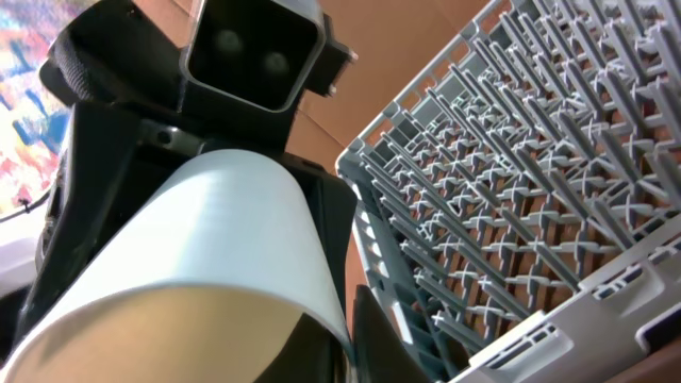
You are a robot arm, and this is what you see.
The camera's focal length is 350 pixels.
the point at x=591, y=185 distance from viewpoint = 35 centimetres
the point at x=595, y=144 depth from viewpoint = 37 centimetres
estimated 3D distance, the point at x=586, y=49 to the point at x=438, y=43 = 43 centimetres
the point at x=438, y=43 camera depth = 80 centimetres
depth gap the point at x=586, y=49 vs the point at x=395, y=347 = 35 centimetres
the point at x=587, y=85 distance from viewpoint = 38 centimetres
